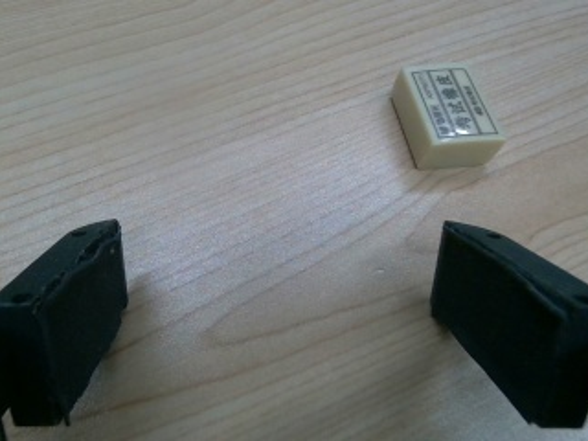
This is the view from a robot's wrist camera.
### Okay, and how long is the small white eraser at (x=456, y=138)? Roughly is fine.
around 3 cm

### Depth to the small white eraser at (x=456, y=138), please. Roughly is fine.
Approximately 11 cm.

